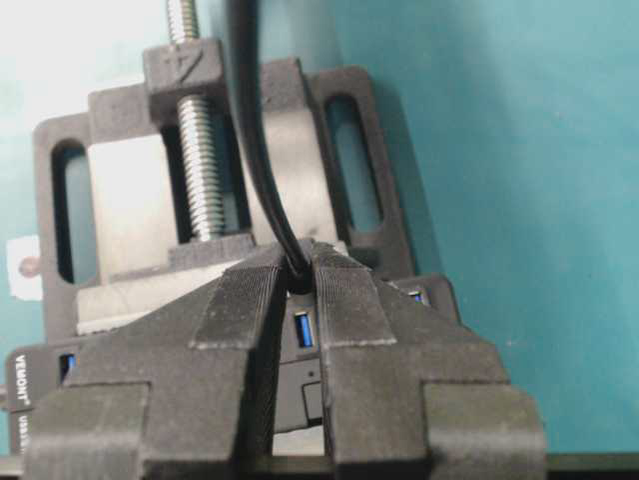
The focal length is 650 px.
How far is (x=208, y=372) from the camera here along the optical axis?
8.7 cm

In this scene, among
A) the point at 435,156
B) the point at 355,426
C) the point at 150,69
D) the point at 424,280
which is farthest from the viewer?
the point at 435,156

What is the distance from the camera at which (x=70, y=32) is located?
0.320m

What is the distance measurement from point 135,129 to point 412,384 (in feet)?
0.767

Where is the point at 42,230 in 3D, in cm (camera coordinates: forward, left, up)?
(29.2, 12.3, 0.9)

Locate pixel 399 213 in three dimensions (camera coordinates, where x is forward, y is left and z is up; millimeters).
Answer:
(291, -37, 17)

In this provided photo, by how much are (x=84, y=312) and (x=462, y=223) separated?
168 mm

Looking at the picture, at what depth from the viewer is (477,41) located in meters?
0.322

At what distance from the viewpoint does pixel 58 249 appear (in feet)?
0.949

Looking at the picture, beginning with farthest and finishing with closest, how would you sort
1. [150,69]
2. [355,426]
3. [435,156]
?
[435,156] > [150,69] > [355,426]

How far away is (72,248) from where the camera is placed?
0.301 metres

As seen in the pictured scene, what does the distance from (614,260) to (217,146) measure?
191mm

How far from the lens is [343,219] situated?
290 millimetres

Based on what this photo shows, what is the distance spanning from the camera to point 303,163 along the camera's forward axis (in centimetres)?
28.0

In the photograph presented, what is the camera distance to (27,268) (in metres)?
0.294

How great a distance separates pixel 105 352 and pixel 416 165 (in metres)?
0.236

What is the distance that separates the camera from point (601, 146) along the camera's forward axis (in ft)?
1.016

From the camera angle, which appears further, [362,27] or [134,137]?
[362,27]

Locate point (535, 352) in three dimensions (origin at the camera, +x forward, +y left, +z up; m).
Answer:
(0.285, -0.096, -0.045)

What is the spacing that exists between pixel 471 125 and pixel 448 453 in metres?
0.257

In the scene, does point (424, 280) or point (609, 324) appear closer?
point (424, 280)

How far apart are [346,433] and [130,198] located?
21.9cm

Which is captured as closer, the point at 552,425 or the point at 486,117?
the point at 552,425
